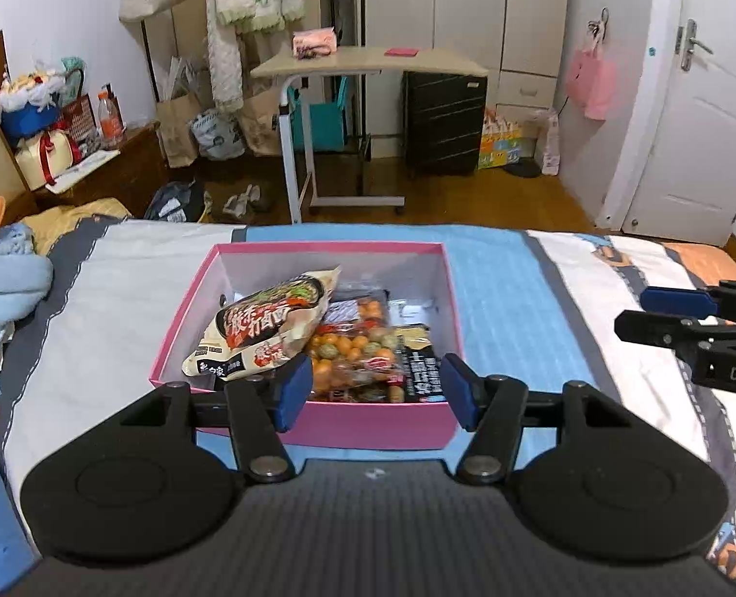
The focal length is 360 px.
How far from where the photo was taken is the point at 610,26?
927mm

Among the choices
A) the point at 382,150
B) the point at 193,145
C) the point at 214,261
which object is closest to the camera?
the point at 214,261

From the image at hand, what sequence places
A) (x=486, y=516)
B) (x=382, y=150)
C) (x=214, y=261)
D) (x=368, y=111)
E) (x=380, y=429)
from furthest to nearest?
(x=382, y=150) > (x=368, y=111) > (x=214, y=261) > (x=380, y=429) > (x=486, y=516)

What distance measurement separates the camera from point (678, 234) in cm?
128.5

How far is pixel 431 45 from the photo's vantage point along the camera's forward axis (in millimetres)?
1366

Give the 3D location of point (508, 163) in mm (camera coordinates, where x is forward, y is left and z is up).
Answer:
(1741, -751, 714)

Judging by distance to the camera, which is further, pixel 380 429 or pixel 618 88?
pixel 618 88

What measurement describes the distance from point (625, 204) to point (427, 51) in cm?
107.6

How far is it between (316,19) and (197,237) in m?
1.371

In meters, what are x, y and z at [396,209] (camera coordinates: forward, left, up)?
(1.469, -0.116, 0.368)

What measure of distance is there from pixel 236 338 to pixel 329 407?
0.461ft

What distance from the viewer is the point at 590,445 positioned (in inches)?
2.35

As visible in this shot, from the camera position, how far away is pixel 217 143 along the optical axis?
1.407 meters

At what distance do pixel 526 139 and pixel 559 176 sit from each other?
275mm

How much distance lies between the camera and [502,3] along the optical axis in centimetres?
119.0

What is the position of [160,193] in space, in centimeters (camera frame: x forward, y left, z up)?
(99.3, 67.0, 32.7)

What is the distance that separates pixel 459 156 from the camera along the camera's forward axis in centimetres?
158.2

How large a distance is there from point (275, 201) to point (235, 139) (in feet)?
1.169

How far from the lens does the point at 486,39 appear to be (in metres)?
1.335

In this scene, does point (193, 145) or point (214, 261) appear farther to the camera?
point (193, 145)

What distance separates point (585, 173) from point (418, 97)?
2.873 ft

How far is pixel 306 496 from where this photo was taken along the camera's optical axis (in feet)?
0.178

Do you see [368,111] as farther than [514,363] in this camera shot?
Yes
